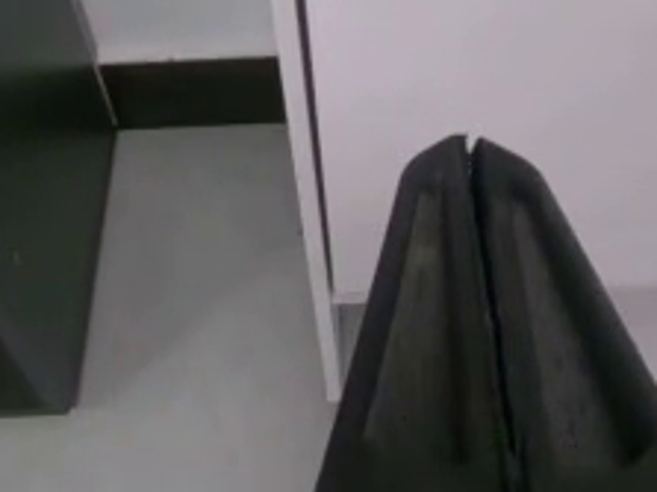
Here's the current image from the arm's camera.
Distance of the point at (228,310) relative to the point at (136,154), in cm? 19
How much further from the camera does the point at (136,154) appear to be than the point at (260,416), in cm? 15
Relative to the point at (620,163), how far back does the point at (301,357) sit, in cm? 24
What is the distance between the camera and the point at (228,310), in cm? 75
The point at (166,16) — depth, in cm? 78
Any idea how far the point at (301,357) is from the point at (166,16), in cm? 29
At what distance from the camera does the point at (222,119) appear, in cm? 86
If I drew a straight line from the point at (260,416) to the point at (222,119), how long would it be, in cm? 28
